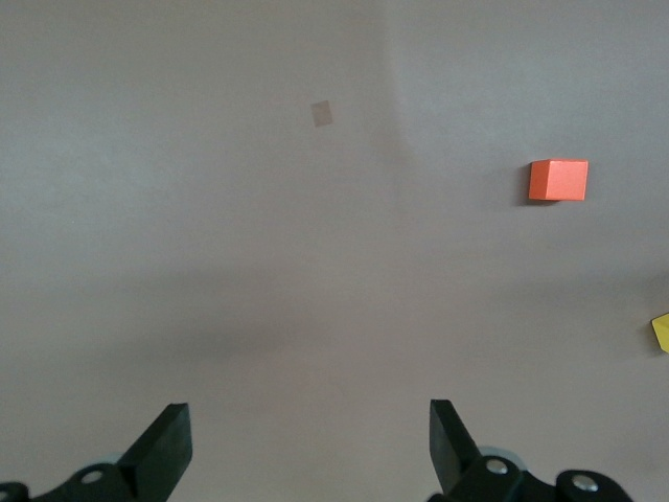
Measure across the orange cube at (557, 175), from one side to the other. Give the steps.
Real size ≈ 5.1 cm
Opposite edges: (557, 159), (557, 201)
Apparent size = 201 - 159 = 42 px
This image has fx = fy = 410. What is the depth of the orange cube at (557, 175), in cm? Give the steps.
Distance = focal length × real size / apparent size = 410 × 5.1 / 42 = 49.8 cm
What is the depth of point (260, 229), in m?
0.555
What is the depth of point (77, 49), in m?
0.518
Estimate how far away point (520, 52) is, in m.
0.514
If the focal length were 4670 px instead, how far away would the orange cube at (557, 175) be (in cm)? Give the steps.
Distance = focal length × real size / apparent size = 4670 × 5.1 / 42 = 567.1 cm
